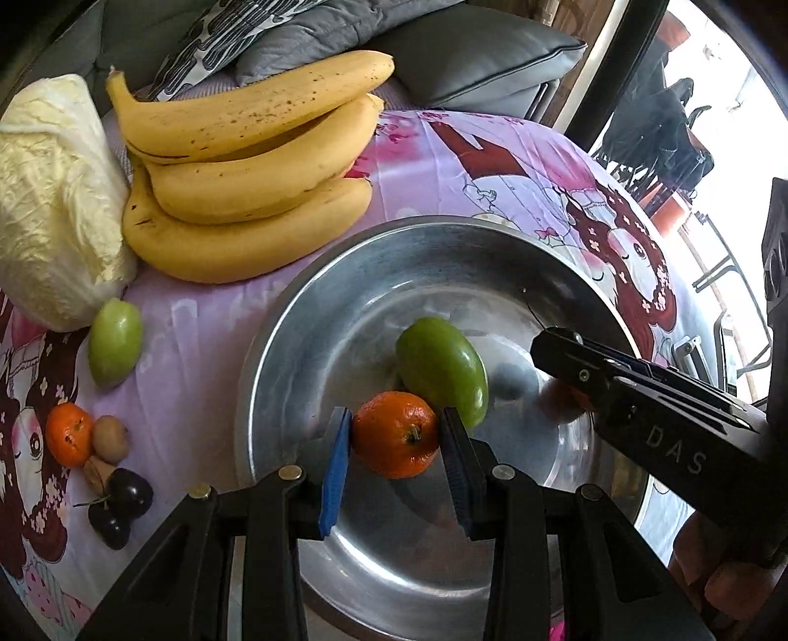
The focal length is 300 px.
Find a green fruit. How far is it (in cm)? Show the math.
Position in the image: (442, 368)
Opposite edges: (400, 335), (487, 400)
Apparent size = sqrt((487 - 400)^2 + (400 - 335)^2) = 109 px
Actual size ≈ 5.0 cm
Depth = focal length * actual size / apparent size = 300 * 5.0 / 109 = 13.8 cm
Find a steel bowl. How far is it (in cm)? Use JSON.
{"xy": [398, 570], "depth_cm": 11.5}
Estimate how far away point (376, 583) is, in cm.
10.7
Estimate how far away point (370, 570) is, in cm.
11.1
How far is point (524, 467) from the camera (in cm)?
14.7
